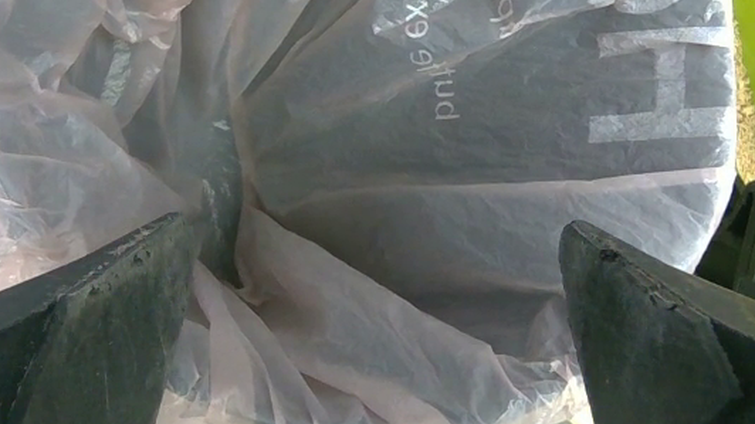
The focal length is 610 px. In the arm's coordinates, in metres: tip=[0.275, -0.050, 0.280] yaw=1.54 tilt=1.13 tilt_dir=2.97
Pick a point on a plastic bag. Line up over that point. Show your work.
Plastic bag: pixel (341, 30)
Going straight down, the gripper lands at: (308, 251)
Offset right in the image ≈ 0.012 m
Offset up in the image ≈ 0.095 m
Image right, in the arm's axes = (cos(yaw), sin(yaw)) = (cos(1.54), sin(1.54)) = (0.031, 1.000)
Image up, in the arm's axes = (-sin(yaw), cos(yaw)) = (-1.000, 0.031)
Move = offset right * image right + offset up * image up = 0.012 * (0.031, 1.000) + 0.095 * (-1.000, 0.031) = (-0.095, 0.015) m
Target = tip + move = (0.275, -0.050) + (-0.095, 0.015) = (0.180, -0.035) m
Length of the move = sqrt((-0.095)^2 + 0.015^2) = 0.096 m
Already lined up (within 0.02 m)? 0.096 >= 0.02, so no
